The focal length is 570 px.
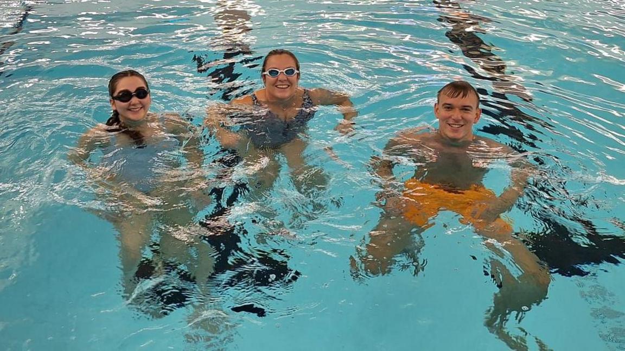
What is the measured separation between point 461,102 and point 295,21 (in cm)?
484

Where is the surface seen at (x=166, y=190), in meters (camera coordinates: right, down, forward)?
(-1.05, 0.11, 4.11)

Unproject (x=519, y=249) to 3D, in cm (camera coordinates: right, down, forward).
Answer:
(129, 46, 357)

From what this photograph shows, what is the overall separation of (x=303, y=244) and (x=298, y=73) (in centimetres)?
190

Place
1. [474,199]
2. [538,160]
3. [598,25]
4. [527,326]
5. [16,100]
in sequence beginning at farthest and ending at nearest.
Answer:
[598,25] > [16,100] > [538,160] > [474,199] > [527,326]

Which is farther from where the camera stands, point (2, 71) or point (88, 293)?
point (2, 71)

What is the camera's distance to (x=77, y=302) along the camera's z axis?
338cm

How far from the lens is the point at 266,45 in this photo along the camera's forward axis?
7621mm

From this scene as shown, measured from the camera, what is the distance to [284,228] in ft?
12.6

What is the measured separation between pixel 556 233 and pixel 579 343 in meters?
0.91

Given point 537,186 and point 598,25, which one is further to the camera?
point 598,25

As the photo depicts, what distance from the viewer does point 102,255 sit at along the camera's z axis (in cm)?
375

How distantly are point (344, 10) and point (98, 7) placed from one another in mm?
3899

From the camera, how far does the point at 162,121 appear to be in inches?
190

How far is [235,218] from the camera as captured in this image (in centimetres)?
397

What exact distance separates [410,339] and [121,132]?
280 centimetres

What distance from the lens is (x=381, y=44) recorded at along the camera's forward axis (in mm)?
7473

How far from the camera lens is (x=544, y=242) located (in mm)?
3781

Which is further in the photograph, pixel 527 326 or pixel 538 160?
pixel 538 160

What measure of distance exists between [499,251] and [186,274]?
6.41 ft

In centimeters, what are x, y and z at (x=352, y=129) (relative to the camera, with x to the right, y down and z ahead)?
(36, -41, 513)

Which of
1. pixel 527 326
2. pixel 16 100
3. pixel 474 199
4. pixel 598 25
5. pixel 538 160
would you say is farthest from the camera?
pixel 598 25

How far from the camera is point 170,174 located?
14.0ft
